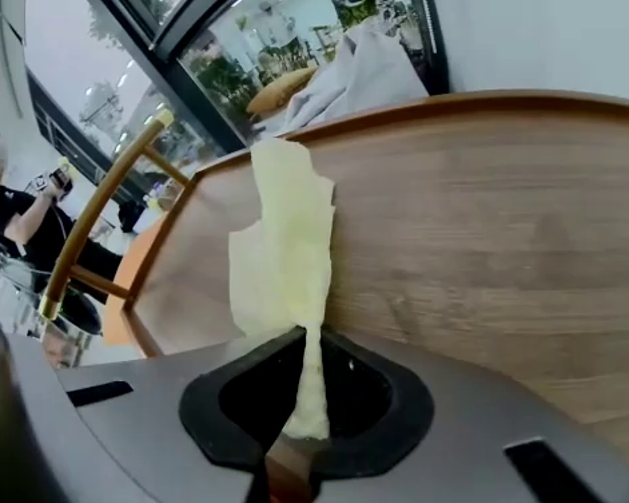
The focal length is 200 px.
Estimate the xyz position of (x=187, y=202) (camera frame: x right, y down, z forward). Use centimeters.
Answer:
(-22.8, -8.3, 31.9)

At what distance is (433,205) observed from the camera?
11.1cm

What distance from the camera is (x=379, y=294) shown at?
106mm

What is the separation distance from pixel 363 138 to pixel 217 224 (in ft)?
0.620

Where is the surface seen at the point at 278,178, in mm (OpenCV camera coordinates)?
(-24, -49, 129)

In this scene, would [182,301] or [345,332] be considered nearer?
[345,332]

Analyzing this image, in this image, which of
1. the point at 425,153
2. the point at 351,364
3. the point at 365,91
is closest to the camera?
the point at 351,364

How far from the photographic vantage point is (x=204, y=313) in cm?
16.8

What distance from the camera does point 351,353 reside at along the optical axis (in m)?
0.079

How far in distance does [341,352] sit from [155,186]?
1588mm

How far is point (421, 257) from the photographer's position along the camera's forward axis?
103 mm

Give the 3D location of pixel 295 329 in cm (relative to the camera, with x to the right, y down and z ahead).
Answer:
(-1.0, 4.2, 10.7)

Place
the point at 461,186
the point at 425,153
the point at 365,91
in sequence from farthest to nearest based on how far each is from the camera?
the point at 365,91 → the point at 425,153 → the point at 461,186

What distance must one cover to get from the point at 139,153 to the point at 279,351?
0.387m

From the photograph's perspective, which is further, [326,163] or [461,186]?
[326,163]

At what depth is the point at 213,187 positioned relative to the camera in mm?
286

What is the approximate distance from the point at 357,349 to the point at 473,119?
0.603ft

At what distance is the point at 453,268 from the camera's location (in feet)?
0.304

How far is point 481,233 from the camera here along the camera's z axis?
91mm

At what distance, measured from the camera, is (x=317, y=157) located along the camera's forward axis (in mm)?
187

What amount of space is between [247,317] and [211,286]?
70mm

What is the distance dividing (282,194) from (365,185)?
0.205 ft

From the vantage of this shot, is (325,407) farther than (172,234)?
No
